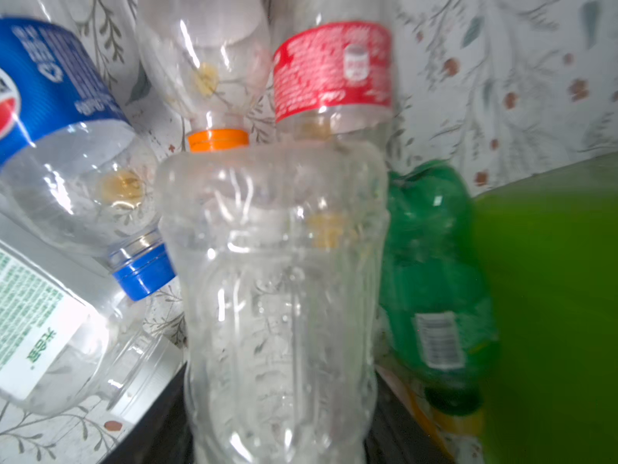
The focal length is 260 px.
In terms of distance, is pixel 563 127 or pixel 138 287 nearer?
pixel 138 287

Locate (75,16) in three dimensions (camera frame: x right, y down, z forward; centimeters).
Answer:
(-13.0, -11.3, 12.8)

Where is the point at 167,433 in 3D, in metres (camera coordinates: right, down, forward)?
(-0.035, 0.046, 0.061)

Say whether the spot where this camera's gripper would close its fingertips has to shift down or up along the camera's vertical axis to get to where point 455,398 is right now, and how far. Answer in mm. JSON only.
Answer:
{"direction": "down", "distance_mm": 46}

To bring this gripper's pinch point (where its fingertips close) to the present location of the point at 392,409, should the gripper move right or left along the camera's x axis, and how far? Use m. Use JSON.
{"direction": "right", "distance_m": 0.034}

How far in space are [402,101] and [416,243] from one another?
10.2cm

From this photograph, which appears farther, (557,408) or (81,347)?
(557,408)

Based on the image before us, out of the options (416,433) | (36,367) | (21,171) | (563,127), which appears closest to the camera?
(416,433)

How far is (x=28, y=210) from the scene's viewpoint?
9.5 centimetres

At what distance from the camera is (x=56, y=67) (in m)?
0.092

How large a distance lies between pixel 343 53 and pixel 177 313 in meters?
0.167

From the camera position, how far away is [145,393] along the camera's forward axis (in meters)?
0.124

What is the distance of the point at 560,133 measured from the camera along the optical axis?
223mm

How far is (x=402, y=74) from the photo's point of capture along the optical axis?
18.3 centimetres

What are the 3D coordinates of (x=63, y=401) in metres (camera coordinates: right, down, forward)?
(-0.119, 0.077, 0.114)

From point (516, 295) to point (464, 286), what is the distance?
49 mm

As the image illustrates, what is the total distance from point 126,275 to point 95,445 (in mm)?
136

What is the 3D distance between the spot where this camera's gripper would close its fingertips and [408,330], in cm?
8.3

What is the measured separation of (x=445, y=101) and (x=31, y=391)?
0.288 m

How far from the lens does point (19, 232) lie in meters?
0.107

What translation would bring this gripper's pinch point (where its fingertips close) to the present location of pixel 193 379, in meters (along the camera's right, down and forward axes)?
(-0.020, -0.010, -0.024)

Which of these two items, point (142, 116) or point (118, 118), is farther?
point (142, 116)

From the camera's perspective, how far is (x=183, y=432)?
6.8cm

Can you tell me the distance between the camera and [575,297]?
0.140 metres

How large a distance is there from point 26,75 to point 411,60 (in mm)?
208

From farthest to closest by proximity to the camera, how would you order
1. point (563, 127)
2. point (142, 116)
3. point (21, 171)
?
1. point (563, 127)
2. point (142, 116)
3. point (21, 171)

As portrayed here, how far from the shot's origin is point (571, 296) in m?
0.142
